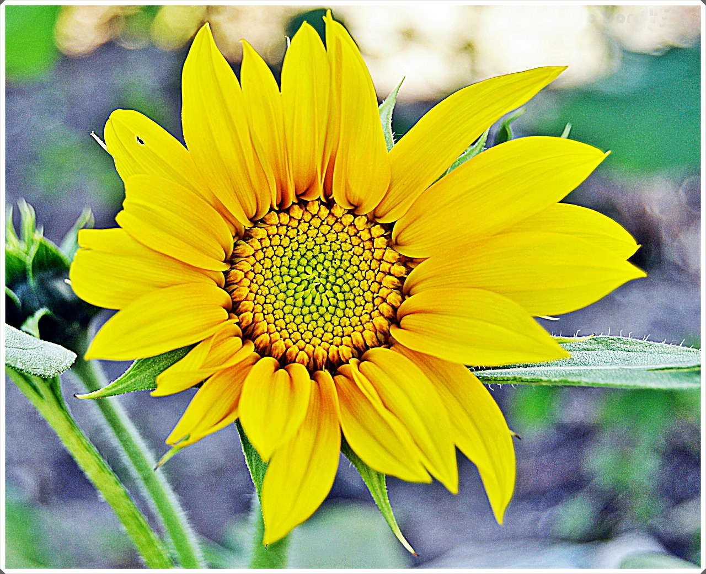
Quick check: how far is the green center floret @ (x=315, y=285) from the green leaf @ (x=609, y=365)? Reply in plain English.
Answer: Estimated: 70 millimeters.
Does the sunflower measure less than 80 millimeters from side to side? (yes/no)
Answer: no
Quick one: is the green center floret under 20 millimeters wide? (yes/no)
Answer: no
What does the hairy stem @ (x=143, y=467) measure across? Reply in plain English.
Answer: Roughly 6 millimeters.
